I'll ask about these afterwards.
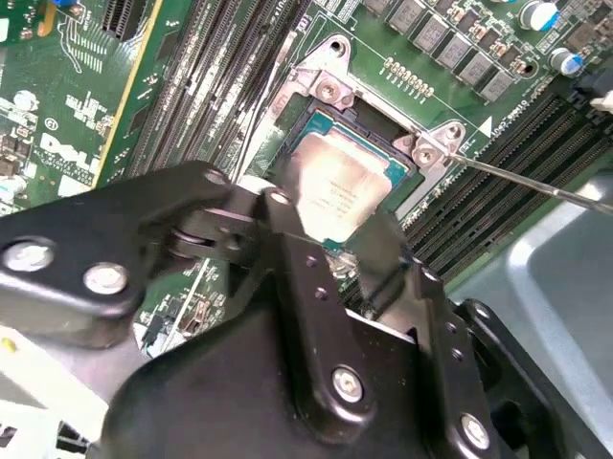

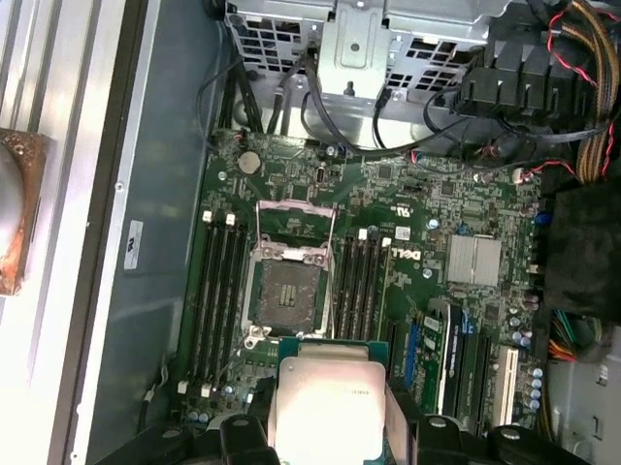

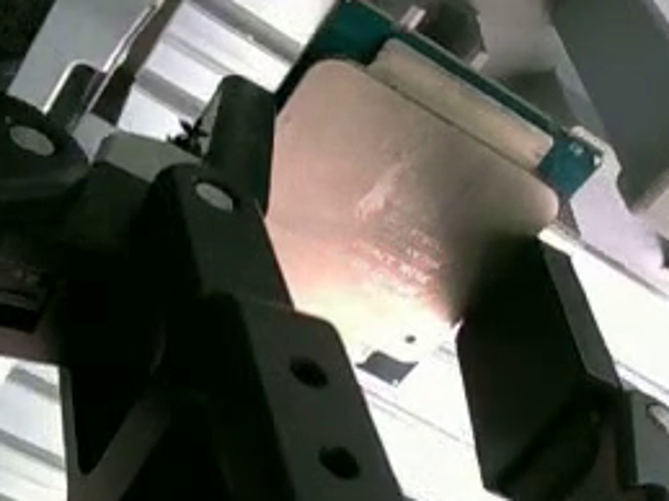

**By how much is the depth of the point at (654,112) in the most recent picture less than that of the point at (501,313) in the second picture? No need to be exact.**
8 cm

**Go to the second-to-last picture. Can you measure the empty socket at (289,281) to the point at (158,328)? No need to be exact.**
11 cm

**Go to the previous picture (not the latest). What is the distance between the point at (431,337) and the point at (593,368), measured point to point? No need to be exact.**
12 cm

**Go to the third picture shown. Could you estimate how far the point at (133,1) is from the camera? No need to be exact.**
19 cm

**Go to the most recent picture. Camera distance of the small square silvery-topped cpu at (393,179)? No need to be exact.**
14 cm

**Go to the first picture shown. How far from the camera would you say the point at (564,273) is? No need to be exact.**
16 cm

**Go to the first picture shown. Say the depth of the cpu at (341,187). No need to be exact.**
16 cm

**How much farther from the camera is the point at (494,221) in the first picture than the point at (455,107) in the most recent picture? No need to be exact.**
3 cm

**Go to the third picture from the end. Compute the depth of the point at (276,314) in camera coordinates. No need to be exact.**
8 cm

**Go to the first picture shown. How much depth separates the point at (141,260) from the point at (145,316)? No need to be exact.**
15 cm

